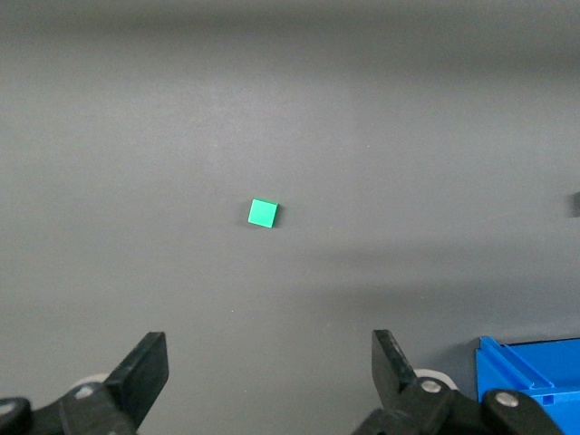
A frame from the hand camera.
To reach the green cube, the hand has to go left.
